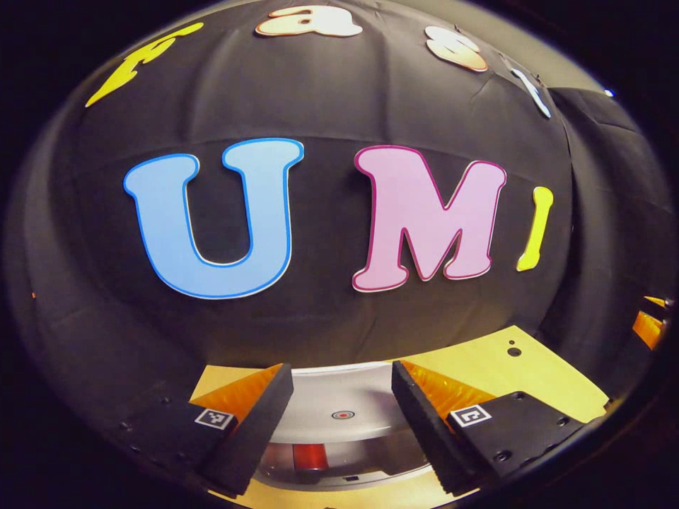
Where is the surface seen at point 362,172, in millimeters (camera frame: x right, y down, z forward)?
(37, -153, 349)

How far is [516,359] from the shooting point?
1.692 feet

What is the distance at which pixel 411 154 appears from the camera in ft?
1.139

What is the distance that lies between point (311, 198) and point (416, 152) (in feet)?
0.687

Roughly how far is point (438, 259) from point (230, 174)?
1.419 ft

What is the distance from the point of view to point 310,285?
1.374 ft

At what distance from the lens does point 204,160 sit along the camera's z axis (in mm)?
285

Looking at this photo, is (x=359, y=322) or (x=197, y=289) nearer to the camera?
(x=197, y=289)

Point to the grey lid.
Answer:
(341, 406)

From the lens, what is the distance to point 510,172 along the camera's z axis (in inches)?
15.58

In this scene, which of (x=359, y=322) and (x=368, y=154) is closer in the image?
(x=368, y=154)

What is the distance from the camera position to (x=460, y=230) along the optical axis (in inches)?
16.67

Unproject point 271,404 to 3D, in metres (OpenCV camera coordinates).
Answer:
(-0.038, 0.093, 0.094)

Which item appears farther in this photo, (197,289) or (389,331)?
(389,331)

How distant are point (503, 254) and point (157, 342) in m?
0.968

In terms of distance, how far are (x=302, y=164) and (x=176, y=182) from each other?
21.4 centimetres

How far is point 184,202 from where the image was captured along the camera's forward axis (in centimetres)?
30.0

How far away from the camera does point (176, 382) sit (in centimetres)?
48.7
